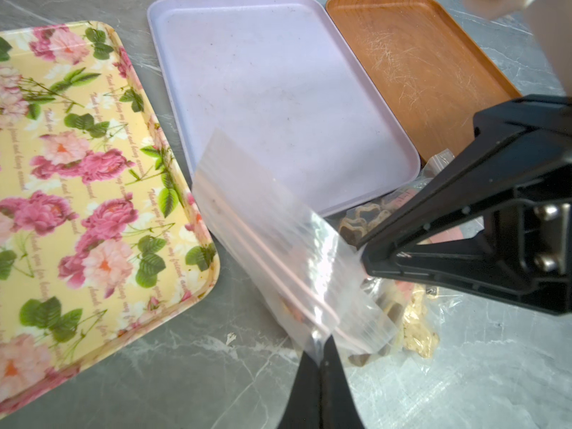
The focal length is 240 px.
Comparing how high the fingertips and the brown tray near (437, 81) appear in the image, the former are lower.
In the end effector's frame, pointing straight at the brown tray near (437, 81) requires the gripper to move up.
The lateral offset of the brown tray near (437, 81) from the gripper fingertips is 0.16 meters right.
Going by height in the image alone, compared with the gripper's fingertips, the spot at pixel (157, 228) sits higher.
